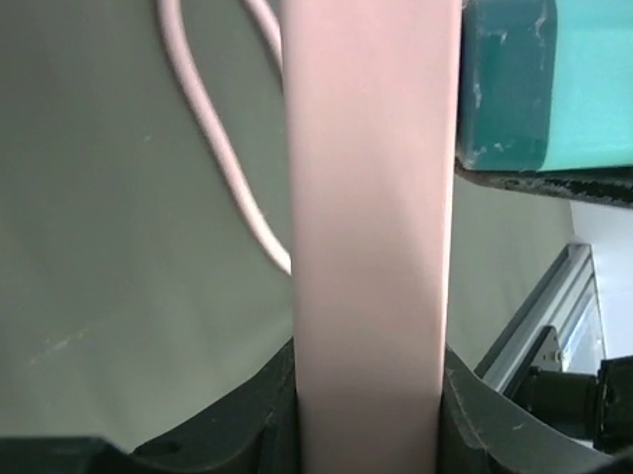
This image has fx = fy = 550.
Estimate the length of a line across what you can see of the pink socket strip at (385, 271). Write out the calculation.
Real size ≈ 2.6 cm
Endpoints: (294, 271), (447, 271)
Size in pixels = 447 - 294 = 153 px
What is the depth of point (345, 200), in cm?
8.8
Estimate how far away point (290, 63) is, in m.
0.084
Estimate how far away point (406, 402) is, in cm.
9.7
